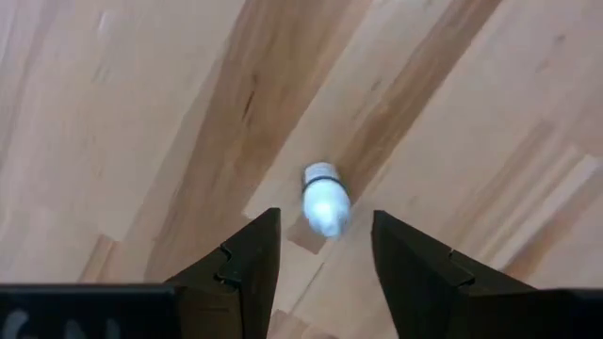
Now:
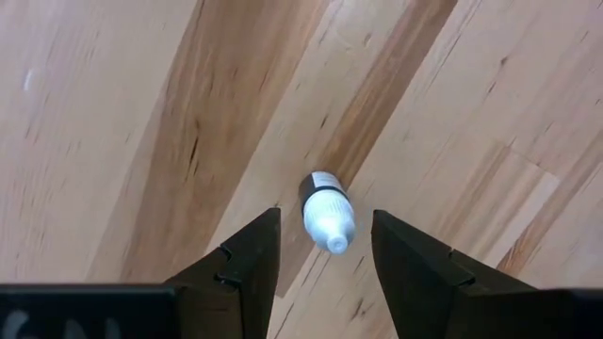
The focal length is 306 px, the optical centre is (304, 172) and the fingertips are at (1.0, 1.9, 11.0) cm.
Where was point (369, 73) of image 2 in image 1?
[420, 46]
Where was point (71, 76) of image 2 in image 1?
[142, 22]
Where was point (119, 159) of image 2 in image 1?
[178, 104]
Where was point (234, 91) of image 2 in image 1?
[291, 52]
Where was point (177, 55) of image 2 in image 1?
[245, 5]
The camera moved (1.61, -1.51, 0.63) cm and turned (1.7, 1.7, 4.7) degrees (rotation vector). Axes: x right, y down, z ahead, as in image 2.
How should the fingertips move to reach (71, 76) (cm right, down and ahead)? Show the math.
Same point in image 1: (142, 22)
Lens distortion: small
With the camera's turn undone = (142, 22) rotated by (-1.7, -1.7, -4.7) degrees = (121, 45)
Shift in x = 121 - 71 = 50 px
Pixels from centre = 121 - 304 = -183 px
Depth = (focal length * move right - pixels from centre * move ahead) / shift = (306 * 1.61 - (-183) * 0.63) / 50 = (492.66 - (-115.29)) / 50 = 607.95 / 50 = 12.2 cm
Right of the camera = (x - centre x) * depth / focal length = (71 - 304) * 12.2 / 306 = -9.3 cm
Down from the camera = (y - centre y) * depth / focal length = (76 - 172) * 12.2 / 306 = -3.8 cm
Offset = (right, down, depth) - fingertips = (-9.3, -3.8, 12.2) - (1.0, 1.9, 11.0) = (-10.3, -5.7, 1.2) cm
Is that point where the fingertips would close? no
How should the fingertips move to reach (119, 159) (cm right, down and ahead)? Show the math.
Same point in image 1: (178, 104)
Lens distortion: small
With the camera's turn undone = (178, 104) rotated by (-1.7, -1.7, -4.7) degrees = (163, 124)
Shift in x = 163 - 119 = 44 px
Pixels from centre = 163 - 304 = -141 px
Depth = (focal length * move right - pixels from centre * move ahead) / shift = (306 * 1.61 - (-141) * 0.63) / 44 = (492.66 - (-88.83)) / 44 = 581.49 / 44 = 13.2 cm
Right of the camera = (x - centre x) * depth / focal length = (119 - 304) * 13.2 / 306 = -8.0 cm
Down from the camera = (y - centre y) * depth / focal length = (159 - 172) * 13.2 / 306 = -0.6 cm
Offset = (right, down, depth) - fingertips = (-8.0, -0.6, 13.2) - (1.0, 1.9, 11.0) = (-9.0, -2.5, 2.2) cm
Is that point where the fingertips would close? no
